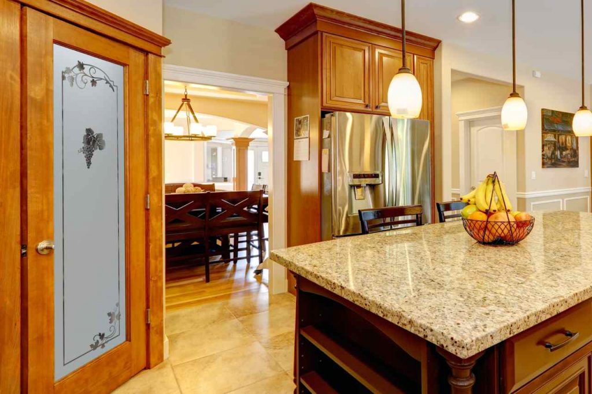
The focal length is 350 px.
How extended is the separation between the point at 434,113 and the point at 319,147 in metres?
1.42

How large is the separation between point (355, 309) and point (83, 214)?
147 centimetres

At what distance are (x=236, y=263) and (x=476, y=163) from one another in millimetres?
3639

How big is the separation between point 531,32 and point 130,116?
3.65m

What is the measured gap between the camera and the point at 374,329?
1.15m

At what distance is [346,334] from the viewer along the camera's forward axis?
1.25 m

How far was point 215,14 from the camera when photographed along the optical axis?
113 inches

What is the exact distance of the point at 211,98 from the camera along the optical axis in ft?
19.9

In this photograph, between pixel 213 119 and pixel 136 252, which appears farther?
pixel 213 119

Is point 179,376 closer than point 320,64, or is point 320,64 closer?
point 179,376

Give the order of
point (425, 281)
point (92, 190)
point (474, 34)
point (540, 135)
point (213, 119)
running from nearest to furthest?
point (425, 281) → point (92, 190) → point (474, 34) → point (540, 135) → point (213, 119)

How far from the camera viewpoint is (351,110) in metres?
3.06

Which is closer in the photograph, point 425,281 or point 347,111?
point 425,281

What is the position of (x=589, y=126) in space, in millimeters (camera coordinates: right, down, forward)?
(1805, -436, 2152)

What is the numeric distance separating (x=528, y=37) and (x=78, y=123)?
158 inches

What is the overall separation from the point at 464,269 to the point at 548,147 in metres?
4.71

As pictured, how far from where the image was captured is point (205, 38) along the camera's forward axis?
288 cm

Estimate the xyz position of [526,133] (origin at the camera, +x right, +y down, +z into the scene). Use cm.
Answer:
(292, -80, 443)

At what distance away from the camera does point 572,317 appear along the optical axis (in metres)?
0.96

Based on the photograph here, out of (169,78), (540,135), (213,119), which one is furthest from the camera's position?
(213,119)

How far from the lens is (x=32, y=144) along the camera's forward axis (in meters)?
1.51

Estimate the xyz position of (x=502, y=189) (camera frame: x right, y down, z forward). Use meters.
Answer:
(0.89, -0.03, 1.51)

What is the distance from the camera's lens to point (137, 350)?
2.04m
